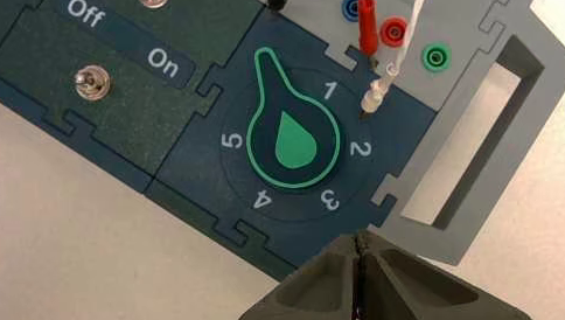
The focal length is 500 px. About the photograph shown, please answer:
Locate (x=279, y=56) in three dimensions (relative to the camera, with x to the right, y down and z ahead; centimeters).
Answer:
(-0.1, -5.0, 24.0)

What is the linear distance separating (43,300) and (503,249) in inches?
11.86

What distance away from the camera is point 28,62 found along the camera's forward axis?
9.96 inches

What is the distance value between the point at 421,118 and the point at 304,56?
0.064 meters

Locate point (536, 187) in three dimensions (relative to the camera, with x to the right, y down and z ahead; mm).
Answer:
(164, 18, 307)

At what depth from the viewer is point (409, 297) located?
9.0 cm

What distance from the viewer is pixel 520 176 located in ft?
1.011

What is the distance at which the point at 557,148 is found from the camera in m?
0.306

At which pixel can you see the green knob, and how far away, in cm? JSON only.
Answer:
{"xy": [291, 140], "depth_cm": 21.8}

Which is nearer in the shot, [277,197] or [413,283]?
[413,283]

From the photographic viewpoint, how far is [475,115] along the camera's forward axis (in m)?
0.269

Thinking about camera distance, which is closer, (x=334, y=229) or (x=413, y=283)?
(x=413, y=283)

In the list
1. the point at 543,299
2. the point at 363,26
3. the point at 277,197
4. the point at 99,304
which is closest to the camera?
the point at 363,26

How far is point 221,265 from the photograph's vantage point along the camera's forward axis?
0.327 meters

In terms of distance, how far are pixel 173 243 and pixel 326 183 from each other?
0.457ft

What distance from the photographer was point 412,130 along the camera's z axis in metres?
0.232

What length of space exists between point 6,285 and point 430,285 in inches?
12.89

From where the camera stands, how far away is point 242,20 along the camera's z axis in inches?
9.57
